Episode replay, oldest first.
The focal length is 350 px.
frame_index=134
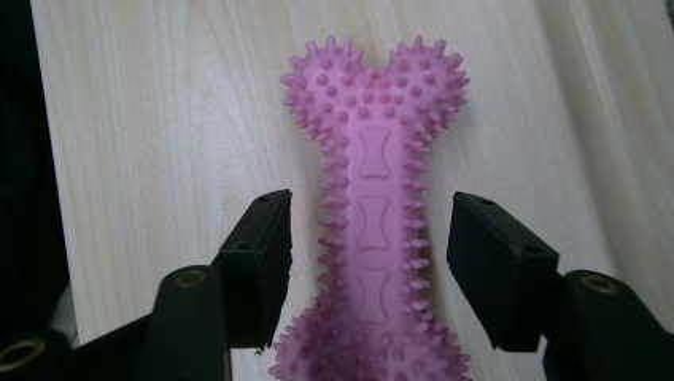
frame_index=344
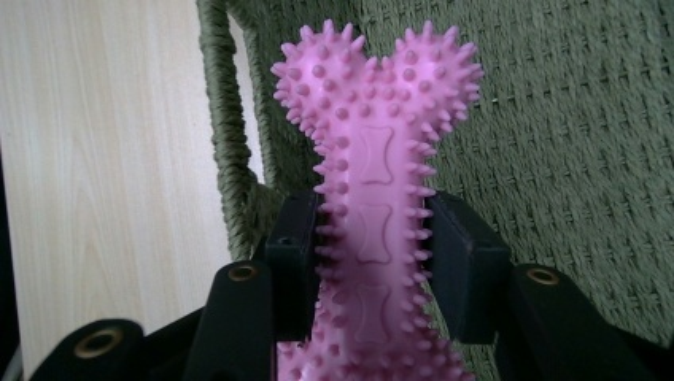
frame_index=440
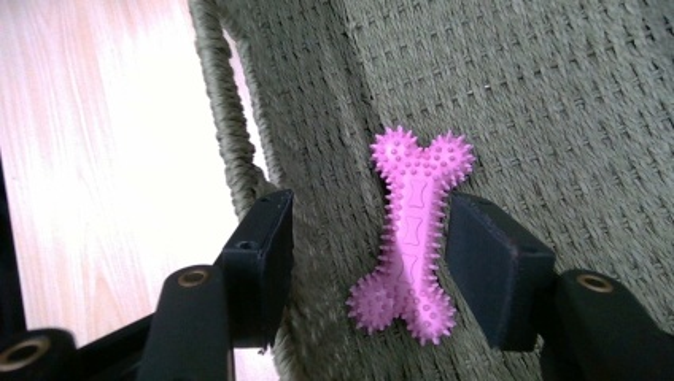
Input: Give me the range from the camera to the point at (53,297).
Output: about 10.3 inches
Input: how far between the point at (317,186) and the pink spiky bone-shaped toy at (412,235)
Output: about 2.9 inches
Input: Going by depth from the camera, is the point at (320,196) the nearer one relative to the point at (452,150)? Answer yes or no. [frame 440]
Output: no
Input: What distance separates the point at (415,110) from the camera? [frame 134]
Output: about 4.1 inches
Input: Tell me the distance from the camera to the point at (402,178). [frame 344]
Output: about 3.0 inches
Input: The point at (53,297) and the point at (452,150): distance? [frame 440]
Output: about 12.1 inches
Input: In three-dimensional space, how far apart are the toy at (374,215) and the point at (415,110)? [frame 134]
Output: about 1.4 inches
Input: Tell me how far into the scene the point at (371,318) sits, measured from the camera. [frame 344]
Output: about 2.9 inches
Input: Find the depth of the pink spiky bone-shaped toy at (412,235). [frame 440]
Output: about 7.3 inches
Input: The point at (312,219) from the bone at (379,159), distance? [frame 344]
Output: about 0.8 inches
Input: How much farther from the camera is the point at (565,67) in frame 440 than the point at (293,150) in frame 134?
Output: 3.0 inches
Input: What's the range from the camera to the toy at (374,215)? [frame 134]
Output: about 4.0 inches
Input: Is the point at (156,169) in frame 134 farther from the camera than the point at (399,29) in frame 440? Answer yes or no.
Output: no
